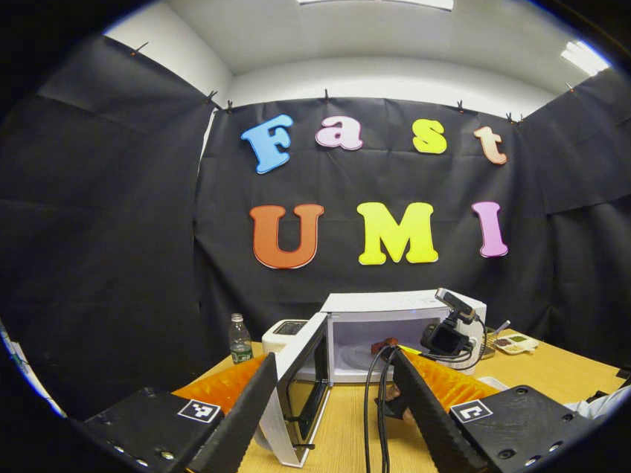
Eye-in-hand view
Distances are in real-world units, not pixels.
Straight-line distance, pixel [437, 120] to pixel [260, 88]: 1.014 m.
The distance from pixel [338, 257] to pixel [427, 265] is 0.361 m.
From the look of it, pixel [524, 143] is 0.862 m from the camera.
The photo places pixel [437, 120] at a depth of 0.984 m.
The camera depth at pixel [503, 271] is 0.802 m.
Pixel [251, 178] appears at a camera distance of 1.005 m.
